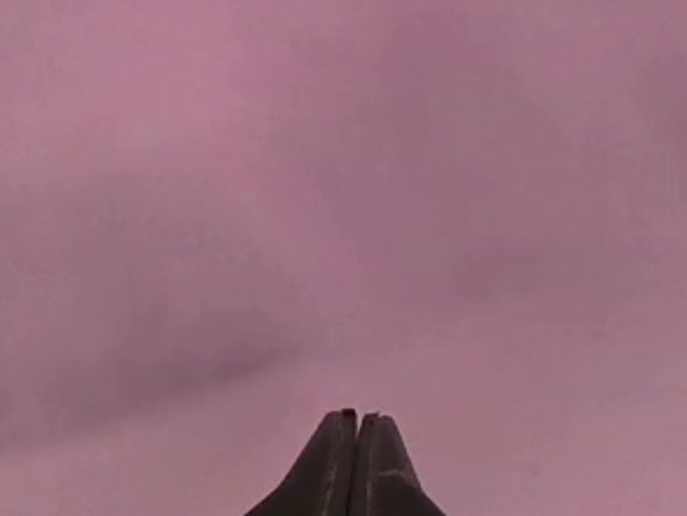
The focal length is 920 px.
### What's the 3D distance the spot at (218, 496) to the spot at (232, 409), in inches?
0.8 inches

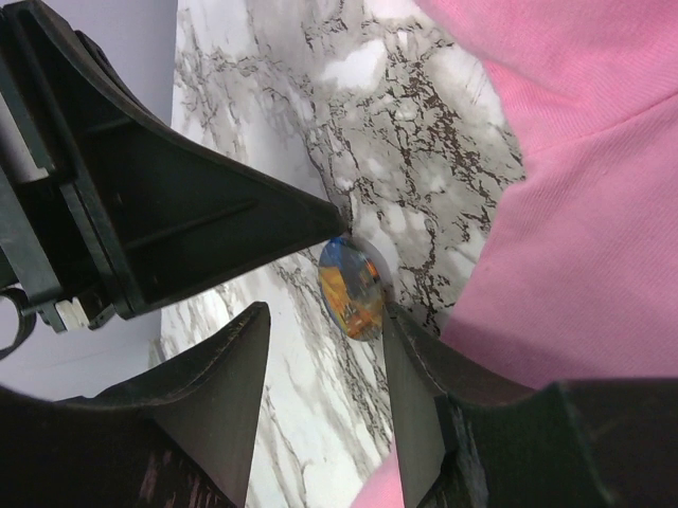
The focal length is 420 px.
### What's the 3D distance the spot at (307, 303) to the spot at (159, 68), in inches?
11.6 inches

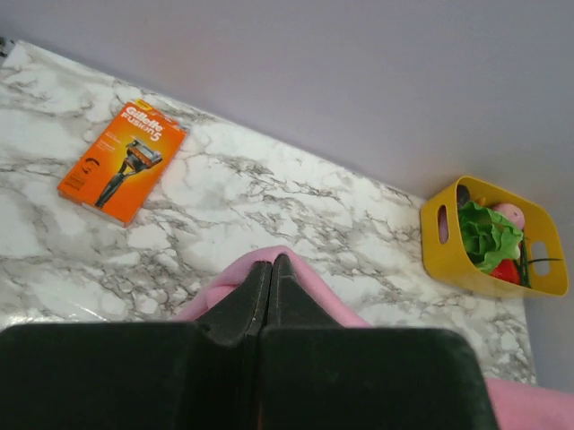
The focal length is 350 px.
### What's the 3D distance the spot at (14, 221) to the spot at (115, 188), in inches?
4.9 inches

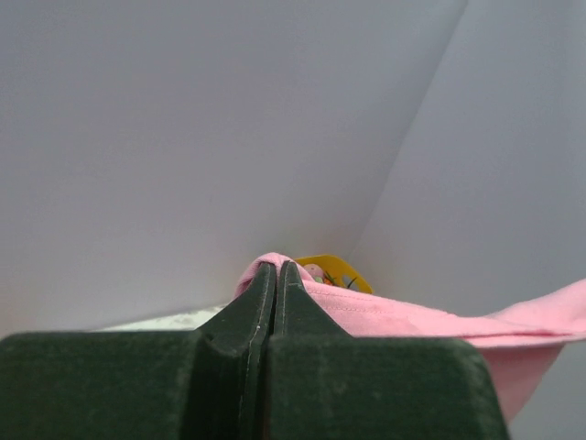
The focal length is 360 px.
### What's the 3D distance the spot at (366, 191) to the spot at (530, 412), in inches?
25.8 inches

